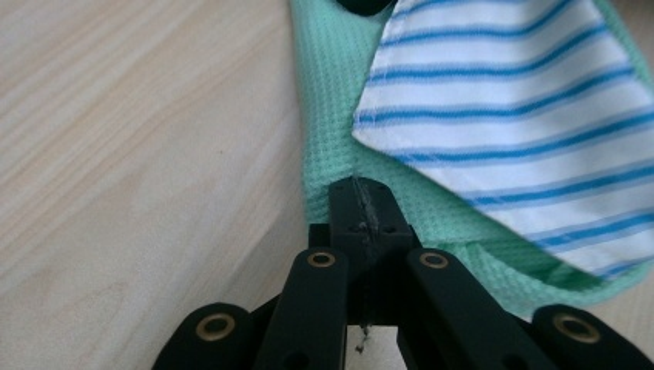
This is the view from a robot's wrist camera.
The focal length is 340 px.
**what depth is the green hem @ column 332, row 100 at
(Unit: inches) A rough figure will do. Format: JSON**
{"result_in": 4}

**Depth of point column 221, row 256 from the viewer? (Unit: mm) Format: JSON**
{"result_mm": 109}

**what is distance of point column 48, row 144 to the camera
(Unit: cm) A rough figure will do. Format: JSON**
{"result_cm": 12}

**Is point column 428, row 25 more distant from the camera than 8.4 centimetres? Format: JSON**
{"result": true}

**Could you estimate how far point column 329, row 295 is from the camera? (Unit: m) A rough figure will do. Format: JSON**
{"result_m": 0.06}

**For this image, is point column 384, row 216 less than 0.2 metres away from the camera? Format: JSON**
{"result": true}

